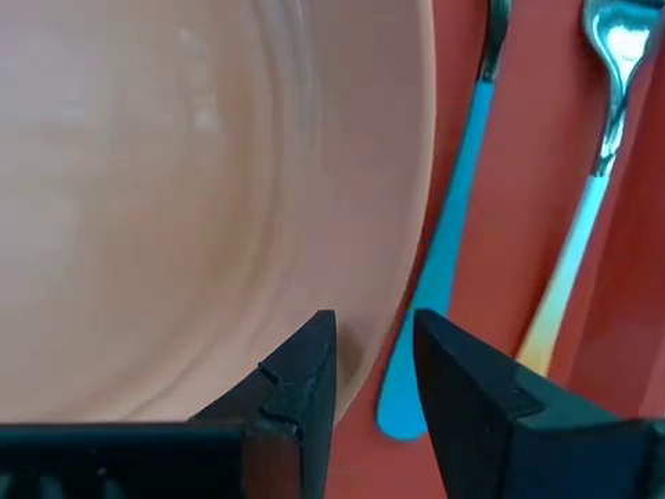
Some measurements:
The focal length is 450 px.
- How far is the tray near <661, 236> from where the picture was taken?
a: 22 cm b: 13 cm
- b: 13 cm
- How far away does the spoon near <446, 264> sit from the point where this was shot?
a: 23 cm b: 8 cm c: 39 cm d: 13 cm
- d: 13 cm
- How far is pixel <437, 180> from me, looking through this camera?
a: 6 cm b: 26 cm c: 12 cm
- c: 12 cm
